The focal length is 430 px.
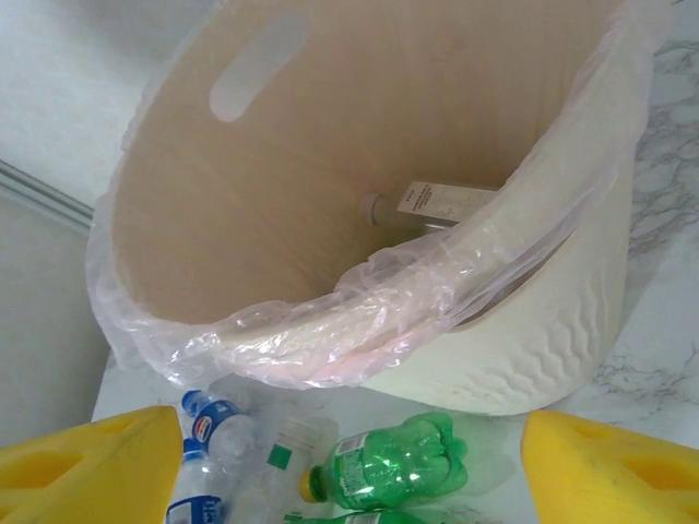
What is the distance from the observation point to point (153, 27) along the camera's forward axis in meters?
0.494

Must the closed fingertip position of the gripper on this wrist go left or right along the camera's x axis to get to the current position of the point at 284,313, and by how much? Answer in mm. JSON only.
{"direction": "left", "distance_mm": 20}

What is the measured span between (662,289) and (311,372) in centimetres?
32.7

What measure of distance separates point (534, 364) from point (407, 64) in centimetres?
22.9

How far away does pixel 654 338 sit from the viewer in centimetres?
32.8

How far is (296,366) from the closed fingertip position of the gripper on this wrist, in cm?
4.7

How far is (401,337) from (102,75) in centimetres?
60.2

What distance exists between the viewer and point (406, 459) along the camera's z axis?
335 mm

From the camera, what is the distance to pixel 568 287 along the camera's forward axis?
175 mm

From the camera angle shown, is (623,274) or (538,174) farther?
(623,274)

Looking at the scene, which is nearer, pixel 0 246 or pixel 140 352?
pixel 140 352

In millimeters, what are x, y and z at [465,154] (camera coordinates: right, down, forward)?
(104, -99, 382)

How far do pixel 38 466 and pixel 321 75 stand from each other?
0.306m

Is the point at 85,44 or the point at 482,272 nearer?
the point at 482,272

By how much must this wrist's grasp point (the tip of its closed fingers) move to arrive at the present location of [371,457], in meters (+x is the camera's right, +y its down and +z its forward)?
(0.018, 0.120, 0.253)

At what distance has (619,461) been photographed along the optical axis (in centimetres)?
6.8

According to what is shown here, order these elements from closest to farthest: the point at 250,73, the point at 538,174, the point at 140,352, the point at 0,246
the point at 538,174 → the point at 140,352 → the point at 250,73 → the point at 0,246

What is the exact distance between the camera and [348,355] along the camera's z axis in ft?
0.436

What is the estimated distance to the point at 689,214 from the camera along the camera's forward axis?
351 millimetres

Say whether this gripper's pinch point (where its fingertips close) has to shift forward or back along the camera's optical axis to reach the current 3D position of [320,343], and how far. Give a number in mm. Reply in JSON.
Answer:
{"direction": "forward", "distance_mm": 32}

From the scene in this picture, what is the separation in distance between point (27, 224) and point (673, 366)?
3.031 ft

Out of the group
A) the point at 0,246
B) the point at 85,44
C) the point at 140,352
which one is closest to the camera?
the point at 140,352

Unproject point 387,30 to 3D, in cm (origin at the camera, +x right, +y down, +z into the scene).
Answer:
(2.7, -16.5, 29.9)

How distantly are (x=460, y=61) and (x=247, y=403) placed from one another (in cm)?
43.1

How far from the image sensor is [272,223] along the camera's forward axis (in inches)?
13.07

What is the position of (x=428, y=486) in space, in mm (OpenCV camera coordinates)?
(60, 168, 325)

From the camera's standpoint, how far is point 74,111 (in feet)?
1.984
